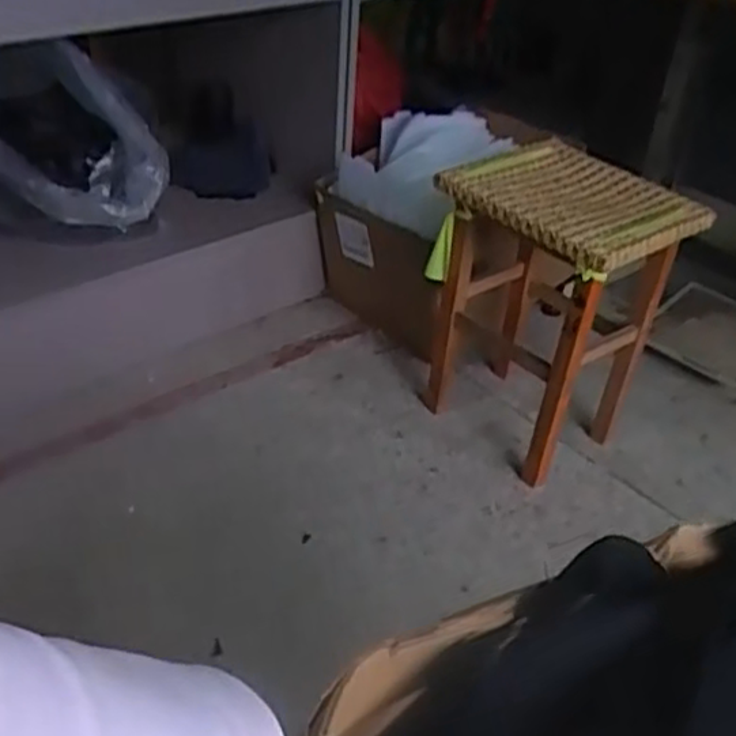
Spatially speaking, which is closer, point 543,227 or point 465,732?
point 465,732

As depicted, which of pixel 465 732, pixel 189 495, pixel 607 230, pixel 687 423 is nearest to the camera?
pixel 465 732

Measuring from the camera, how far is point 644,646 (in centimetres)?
53.9

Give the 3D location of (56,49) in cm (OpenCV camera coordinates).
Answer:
(-49.0, -50.0, 138.5)

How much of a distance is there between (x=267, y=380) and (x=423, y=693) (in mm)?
1210

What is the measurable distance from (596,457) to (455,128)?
78.2 cm

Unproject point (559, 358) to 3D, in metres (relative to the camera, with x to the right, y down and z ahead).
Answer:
(0.305, -0.015, 1.375)

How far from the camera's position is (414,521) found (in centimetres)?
146.4

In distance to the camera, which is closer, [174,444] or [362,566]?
[362,566]

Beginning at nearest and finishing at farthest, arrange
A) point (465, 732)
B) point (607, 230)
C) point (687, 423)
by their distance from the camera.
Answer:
point (465, 732) → point (607, 230) → point (687, 423)

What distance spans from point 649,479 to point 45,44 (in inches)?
49.58

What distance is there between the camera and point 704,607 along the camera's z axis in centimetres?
54.5

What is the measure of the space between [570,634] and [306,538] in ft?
2.927

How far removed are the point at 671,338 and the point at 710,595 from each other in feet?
4.687

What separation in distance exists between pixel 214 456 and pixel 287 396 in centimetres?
21.1

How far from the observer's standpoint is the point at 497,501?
59.06 inches

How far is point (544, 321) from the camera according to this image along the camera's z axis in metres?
1.998

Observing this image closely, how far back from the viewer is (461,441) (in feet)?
5.303

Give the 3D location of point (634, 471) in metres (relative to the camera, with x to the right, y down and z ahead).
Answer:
(0.490, 0.190, 1.585)

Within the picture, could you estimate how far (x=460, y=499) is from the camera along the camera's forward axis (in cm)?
150.2

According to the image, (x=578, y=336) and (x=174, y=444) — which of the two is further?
(x=174, y=444)

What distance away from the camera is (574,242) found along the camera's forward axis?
1.254 m

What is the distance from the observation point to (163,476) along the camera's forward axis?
4.743 ft
